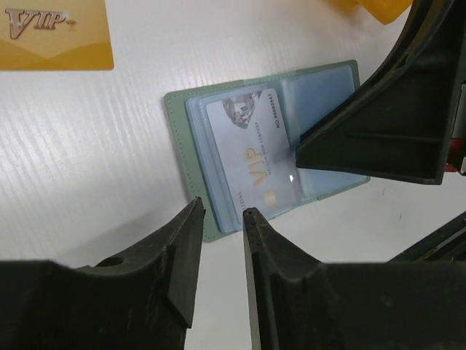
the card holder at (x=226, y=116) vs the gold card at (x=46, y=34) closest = gold card
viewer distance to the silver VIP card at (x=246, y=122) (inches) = 8.2
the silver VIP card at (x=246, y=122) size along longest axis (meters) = 0.092
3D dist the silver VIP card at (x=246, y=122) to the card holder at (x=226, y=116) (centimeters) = 1.6
